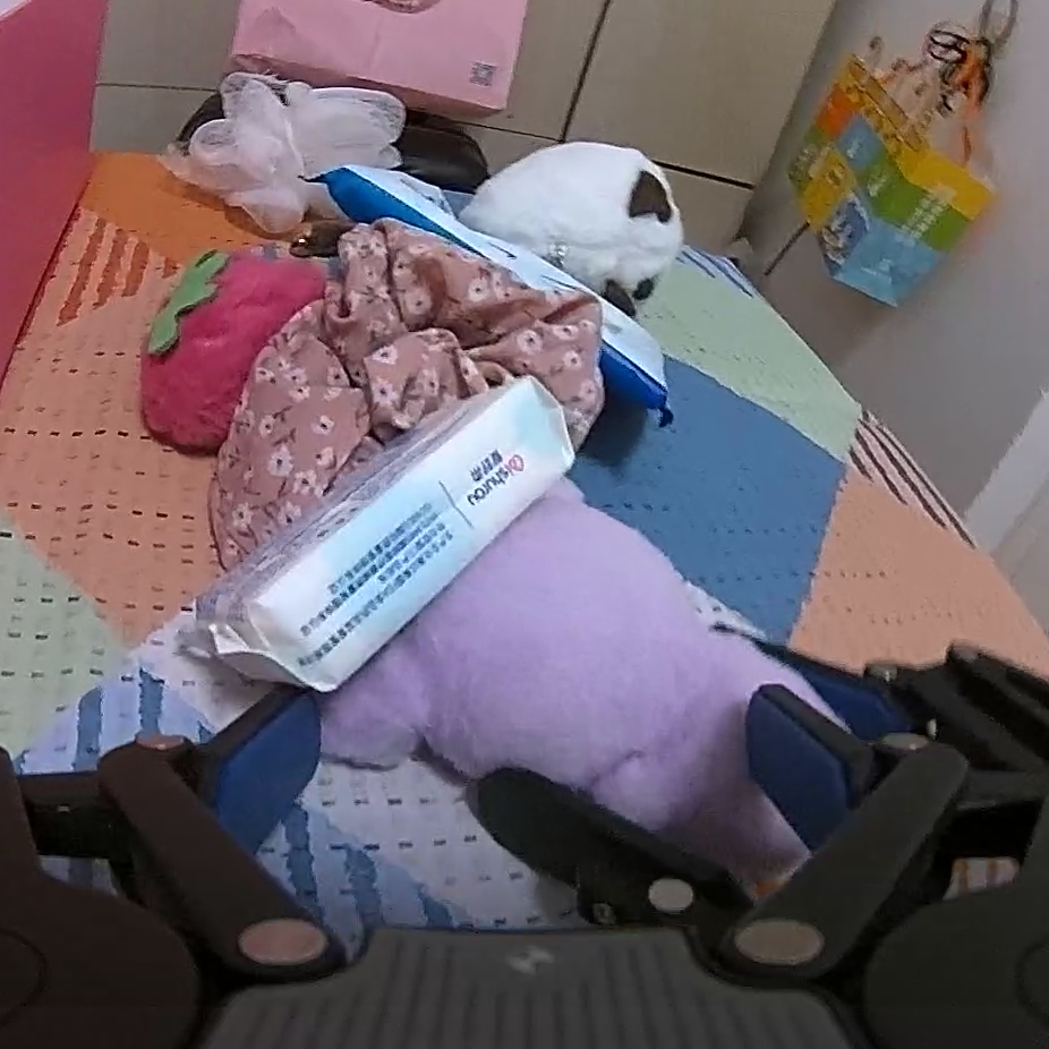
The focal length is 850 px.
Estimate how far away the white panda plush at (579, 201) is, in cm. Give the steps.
Real span ≈ 7.3 cm
Edge pixels: (509, 164), (678, 255)
Span in pixels = √((678 - 509)² + (255 - 164)²) = 192 px
Depth = focal length · real span / span in pixels = 850 · 7.3 / 192 = 32.3 cm
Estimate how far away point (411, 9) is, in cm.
81.3
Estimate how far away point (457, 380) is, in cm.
20.3
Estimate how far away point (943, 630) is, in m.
0.257
